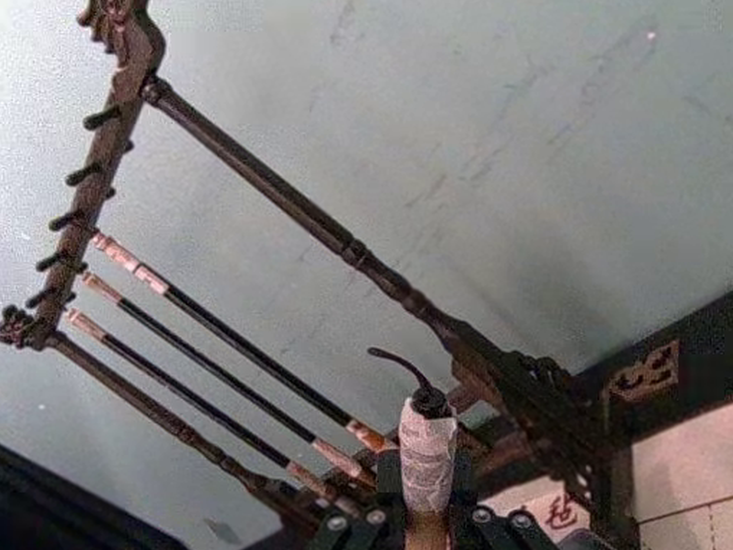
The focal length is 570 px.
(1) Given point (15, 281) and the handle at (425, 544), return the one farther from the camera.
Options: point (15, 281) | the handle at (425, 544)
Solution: point (15, 281)
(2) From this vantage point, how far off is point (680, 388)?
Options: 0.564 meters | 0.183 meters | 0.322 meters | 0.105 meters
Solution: 0.322 meters
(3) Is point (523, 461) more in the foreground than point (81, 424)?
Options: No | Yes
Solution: Yes
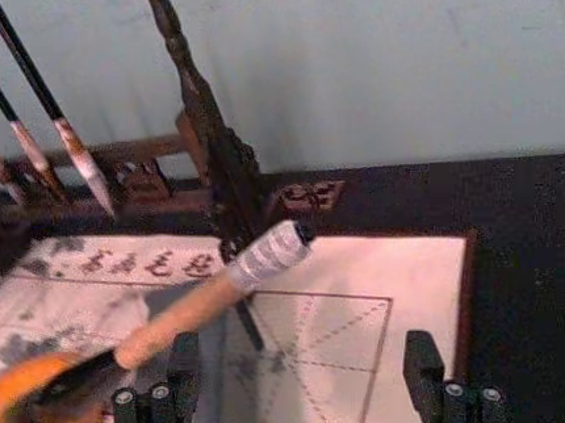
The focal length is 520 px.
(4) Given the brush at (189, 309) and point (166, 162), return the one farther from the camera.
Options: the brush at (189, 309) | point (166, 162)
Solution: point (166, 162)
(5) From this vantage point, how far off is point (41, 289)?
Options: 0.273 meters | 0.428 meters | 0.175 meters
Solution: 0.428 meters
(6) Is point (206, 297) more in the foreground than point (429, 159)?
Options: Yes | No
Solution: Yes
